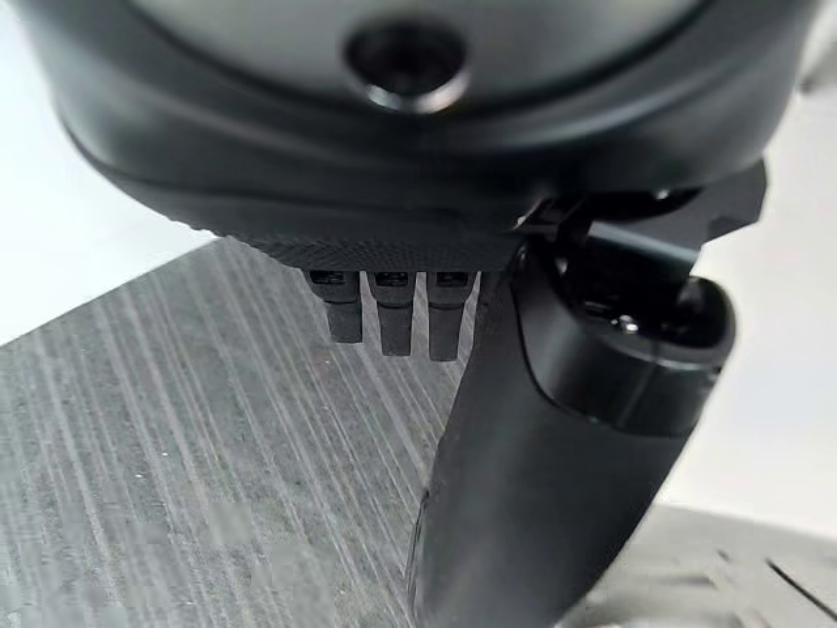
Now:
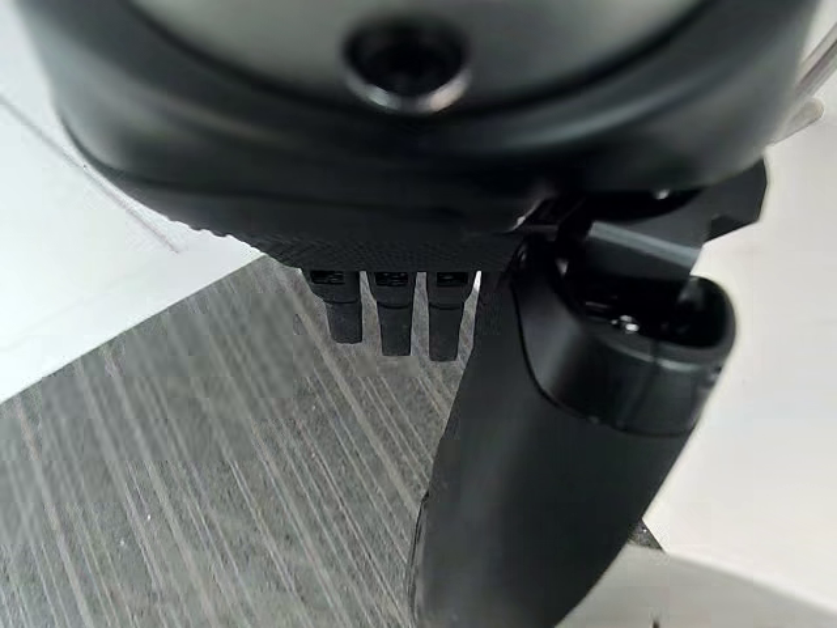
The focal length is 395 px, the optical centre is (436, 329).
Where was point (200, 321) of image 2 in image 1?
[218, 269]
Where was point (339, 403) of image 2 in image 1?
[352, 359]
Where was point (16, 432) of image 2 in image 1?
[35, 365]
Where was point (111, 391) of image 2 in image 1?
[130, 332]
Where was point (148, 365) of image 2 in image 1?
[167, 309]
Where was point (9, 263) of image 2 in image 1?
[34, 194]
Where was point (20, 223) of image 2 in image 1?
[46, 153]
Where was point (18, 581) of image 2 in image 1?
[37, 505]
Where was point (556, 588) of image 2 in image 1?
on the gripper
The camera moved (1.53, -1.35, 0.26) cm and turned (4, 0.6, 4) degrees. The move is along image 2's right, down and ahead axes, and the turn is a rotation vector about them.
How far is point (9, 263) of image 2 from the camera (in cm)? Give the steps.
Same point in image 1: (34, 194)
Lens distortion: small
Corrected for the turn = (34, 194) rotated by (-4, -0.6, -4) degrees = (26, 251)
Disparity in x = 26 - 9 = 17 px
Pixels from centre = 26 - 436 = -410 px
Depth = (focal length * move right - pixels from centre * move ahead) / disparity = (395 * 1.53 - (-410) * 0.26) / 17 = (604.35 - (-106.6)) / 17 = 710.95 / 17 = 41.8 cm
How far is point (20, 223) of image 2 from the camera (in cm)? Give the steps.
Same point in image 1: (46, 153)
Lens distortion: small
Corrected for the turn = (46, 153) rotated by (-4, -0.6, -4) degrees = (38, 210)
Disparity in x = 38 - 20 = 18 px
Pixels from centre = 38 - 436 = -398 px
Depth = (focal length * move right - pixels from centre * move ahead) / disparity = (395 * 1.53 - (-398) * 0.26) / 18 = (604.35 - (-103.48)) / 18 = 707.83 / 18 = 39.3 cm
